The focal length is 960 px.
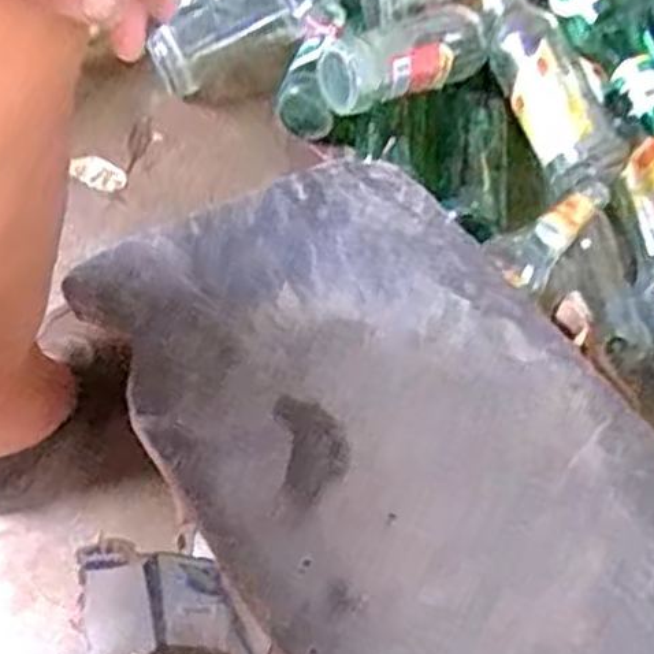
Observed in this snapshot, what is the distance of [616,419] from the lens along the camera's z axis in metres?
0.666

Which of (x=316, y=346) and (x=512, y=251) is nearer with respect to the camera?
(x=316, y=346)

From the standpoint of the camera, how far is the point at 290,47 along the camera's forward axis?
3.564ft

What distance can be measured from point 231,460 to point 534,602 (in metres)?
0.203

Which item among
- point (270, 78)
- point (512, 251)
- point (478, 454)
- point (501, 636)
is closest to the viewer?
point (501, 636)

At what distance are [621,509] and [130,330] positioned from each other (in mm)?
344

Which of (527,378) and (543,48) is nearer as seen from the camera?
(527,378)

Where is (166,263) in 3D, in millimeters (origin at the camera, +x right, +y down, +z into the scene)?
(-118, -45, 701)

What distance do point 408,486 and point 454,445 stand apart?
0.149ft

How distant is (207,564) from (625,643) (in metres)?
0.253

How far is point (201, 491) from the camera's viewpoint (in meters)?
0.572

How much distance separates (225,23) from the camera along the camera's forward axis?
1.108m

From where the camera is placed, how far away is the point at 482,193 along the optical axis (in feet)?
3.150

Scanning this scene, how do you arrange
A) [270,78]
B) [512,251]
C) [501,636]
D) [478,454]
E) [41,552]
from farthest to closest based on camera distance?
1. [270,78]
2. [512,251]
3. [41,552]
4. [478,454]
5. [501,636]

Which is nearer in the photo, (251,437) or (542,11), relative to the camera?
(251,437)

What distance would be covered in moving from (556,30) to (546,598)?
605mm

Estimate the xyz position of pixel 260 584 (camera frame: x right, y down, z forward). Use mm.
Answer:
(-39, 151, 546)

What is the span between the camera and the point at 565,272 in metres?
0.971

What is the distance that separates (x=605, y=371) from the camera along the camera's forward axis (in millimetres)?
691

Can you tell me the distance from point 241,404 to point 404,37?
490 millimetres

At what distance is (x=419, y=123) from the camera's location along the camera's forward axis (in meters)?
1.045

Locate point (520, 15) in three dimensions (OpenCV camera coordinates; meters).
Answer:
(0.182, -0.296, 1.009)

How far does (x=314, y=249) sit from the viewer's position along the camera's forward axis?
727 millimetres
